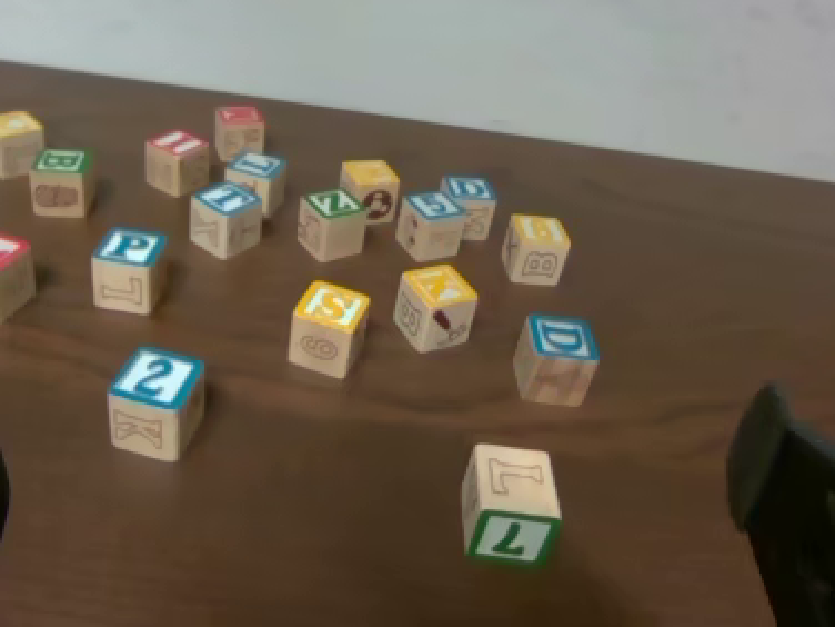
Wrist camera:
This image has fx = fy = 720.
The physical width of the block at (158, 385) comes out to 1.5in.
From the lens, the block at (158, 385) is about 11.2in away.
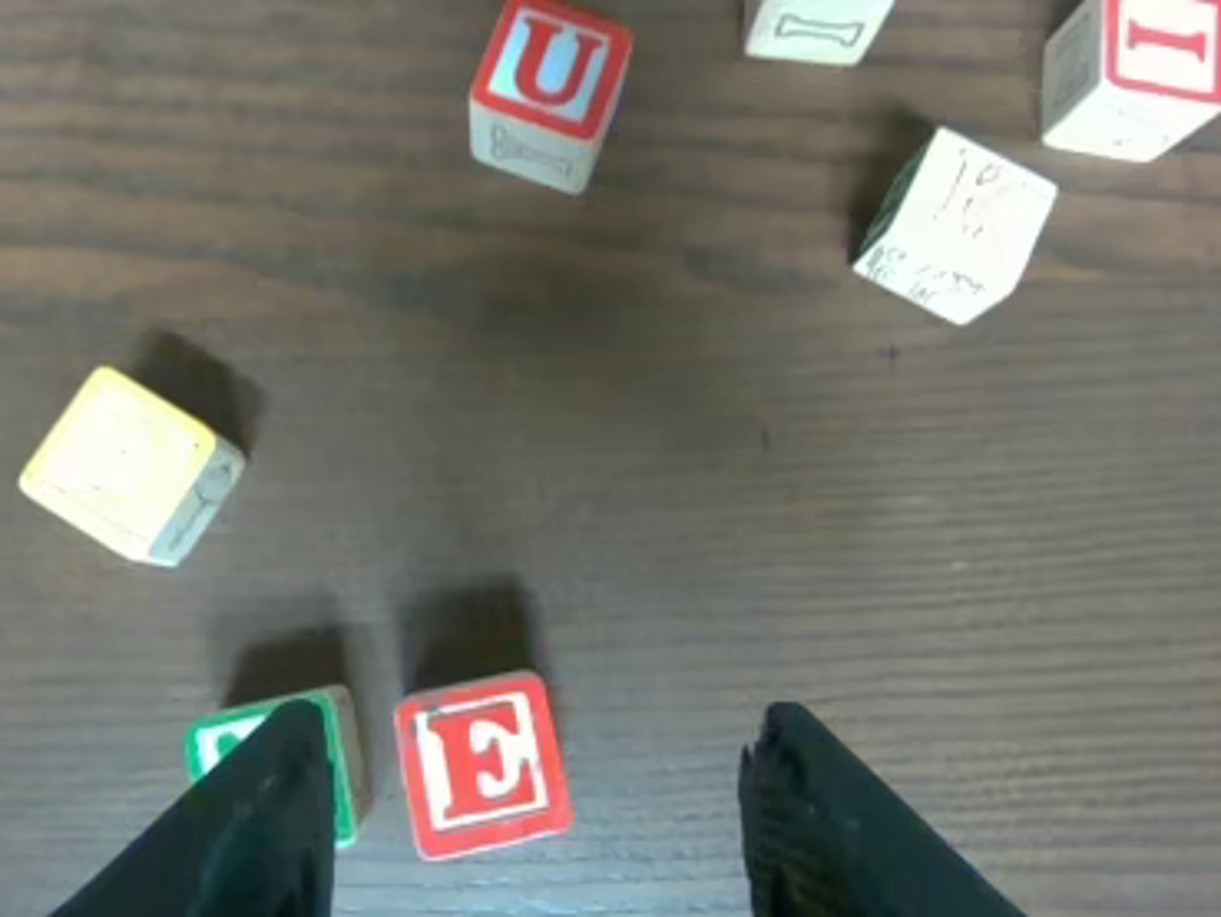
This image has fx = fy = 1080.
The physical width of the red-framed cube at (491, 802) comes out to 1.2in.
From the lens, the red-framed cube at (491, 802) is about 8.1in away.
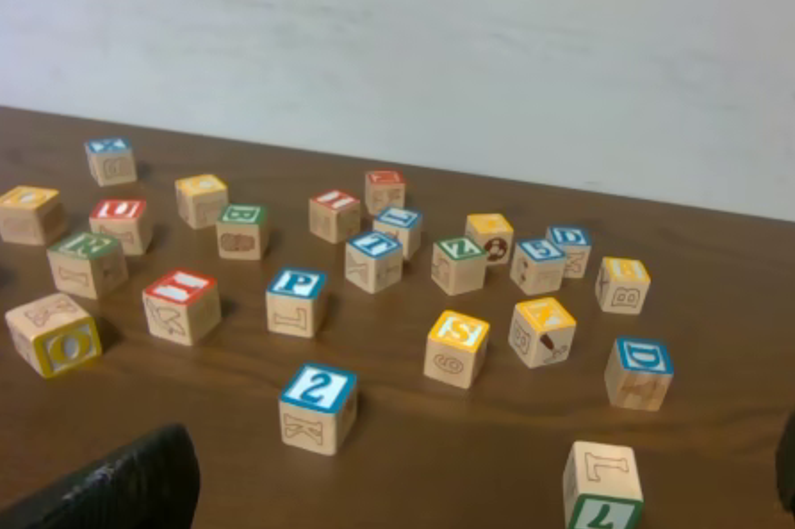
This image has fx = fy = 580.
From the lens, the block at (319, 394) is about 11.2in away.
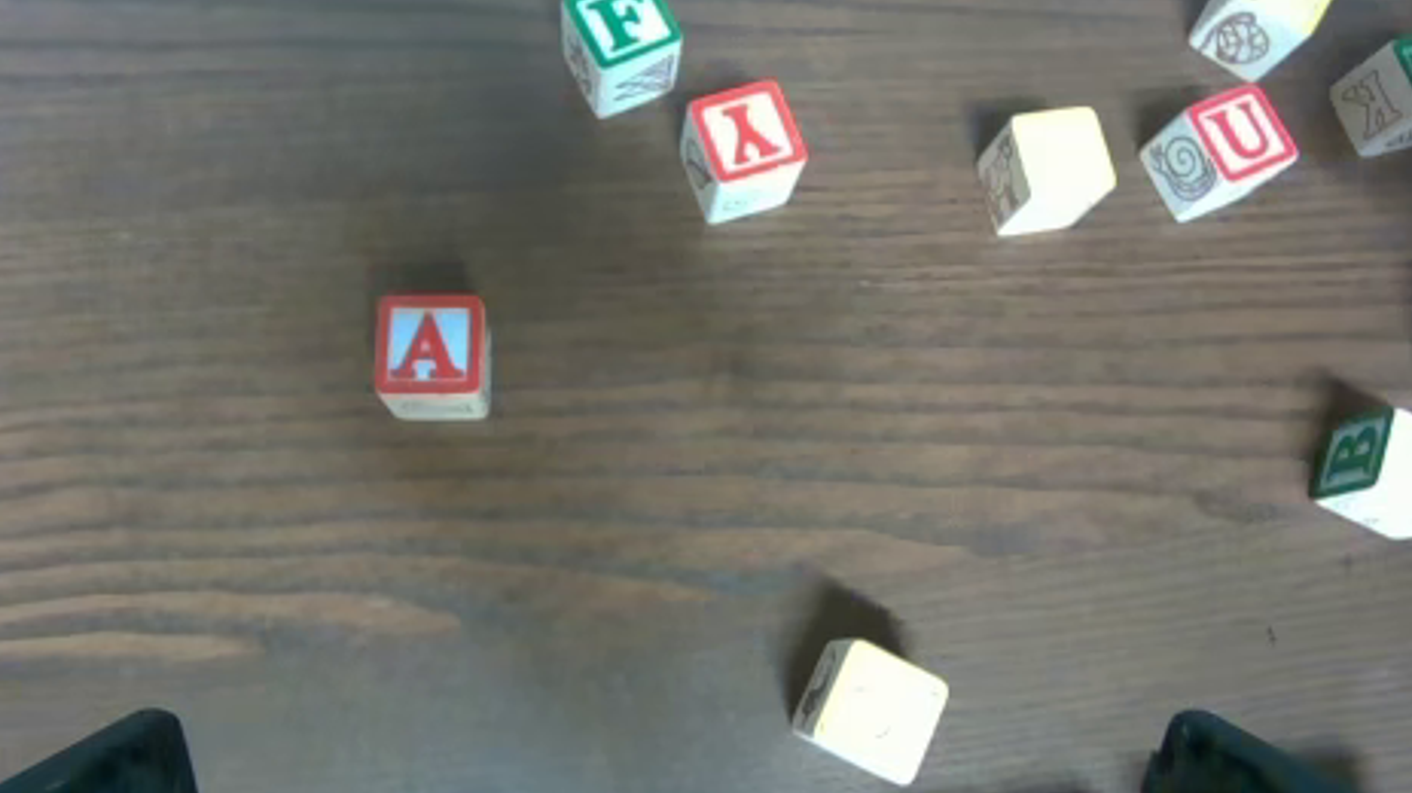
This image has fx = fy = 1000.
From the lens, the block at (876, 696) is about 10.7in away.
